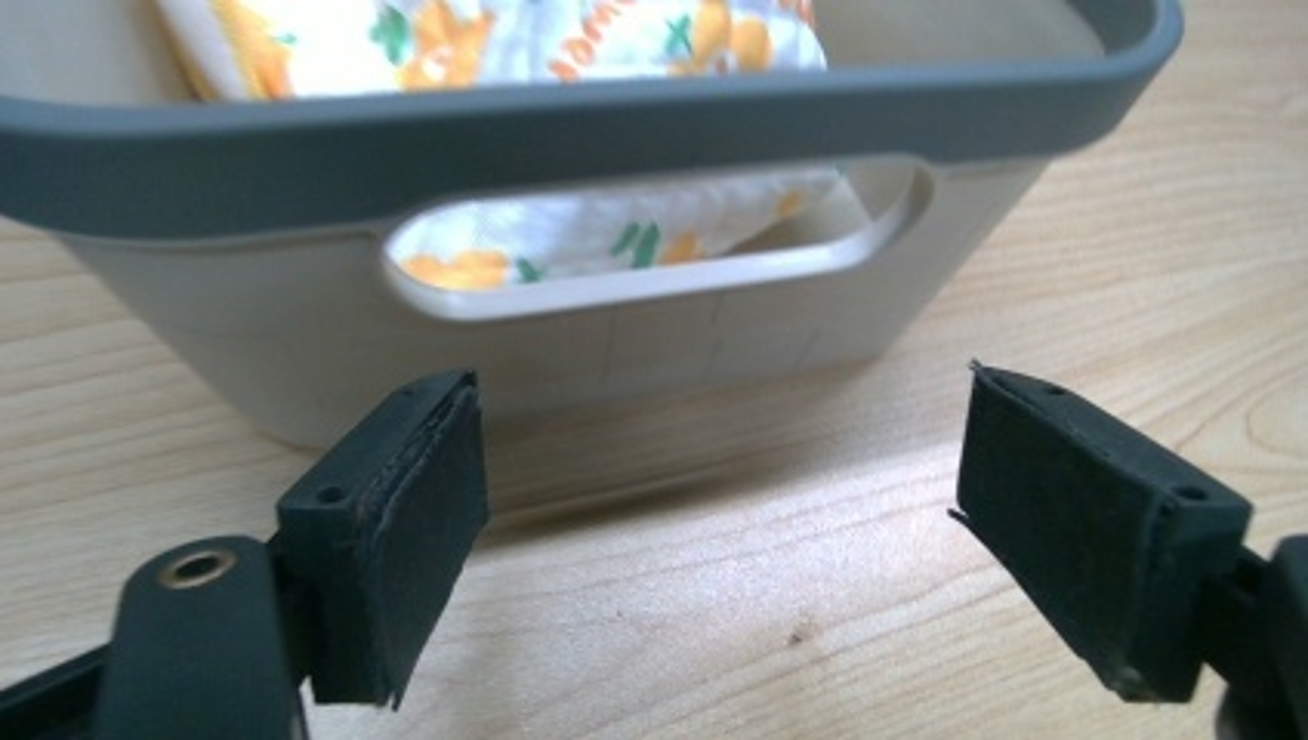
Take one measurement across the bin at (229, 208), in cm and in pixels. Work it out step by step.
True size ≈ 15.1 cm
Edge pixels: (29, 223), (994, 223)
Size in the image = 994 − 29 = 965 px
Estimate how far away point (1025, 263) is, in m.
0.207
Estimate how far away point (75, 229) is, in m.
0.078
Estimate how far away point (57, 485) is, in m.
0.136
